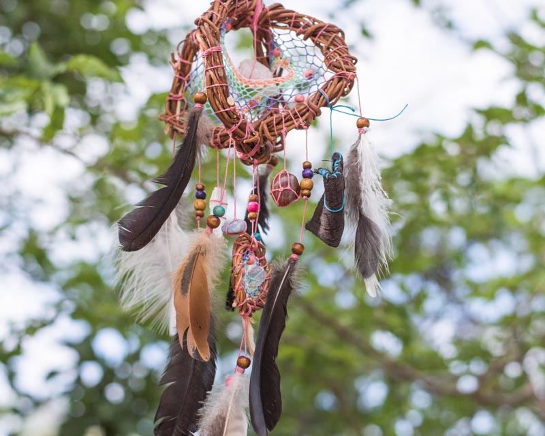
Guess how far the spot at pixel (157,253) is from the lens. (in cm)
70.1cm.
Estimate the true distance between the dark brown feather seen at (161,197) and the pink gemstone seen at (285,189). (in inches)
3.5in.
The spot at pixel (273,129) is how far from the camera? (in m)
0.644m.
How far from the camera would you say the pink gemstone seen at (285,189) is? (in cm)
64.8cm.
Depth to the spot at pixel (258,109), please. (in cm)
66.8cm.
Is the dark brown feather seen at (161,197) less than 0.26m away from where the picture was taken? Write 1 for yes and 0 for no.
0
